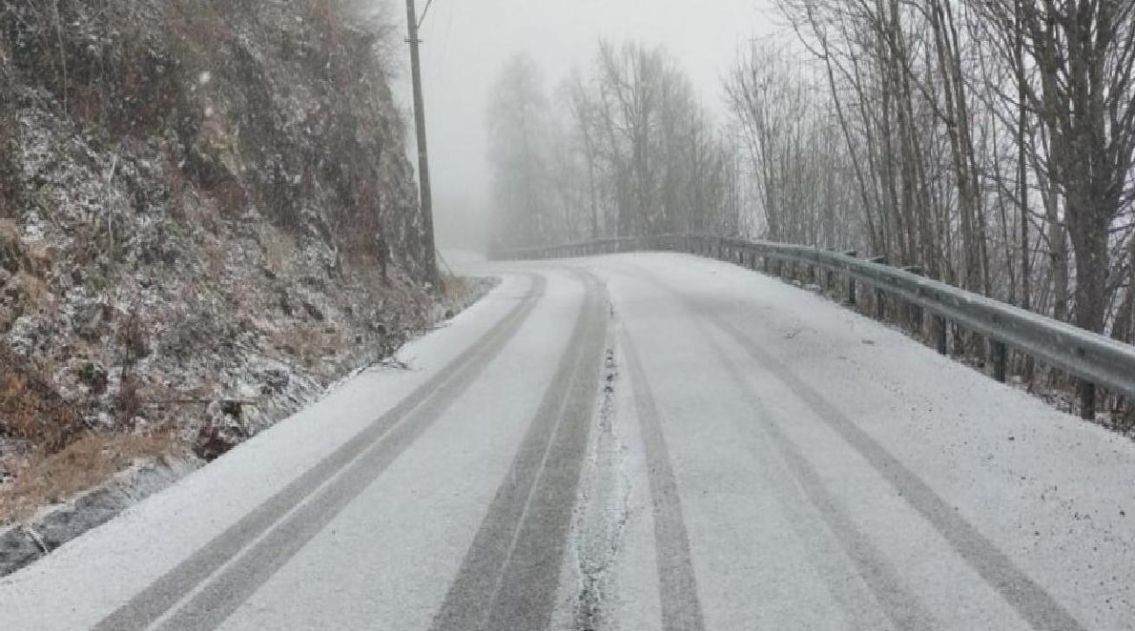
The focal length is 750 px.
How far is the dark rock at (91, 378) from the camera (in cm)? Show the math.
Endpoints: (93, 362), (93, 394)
Real size ≈ 28.8 cm
Size in the image = 394 − 362 = 32 px
Distance from the camera = focal length × real size ÷ size in the image = 750 × 28.8 ÷ 32 = 675.0 cm
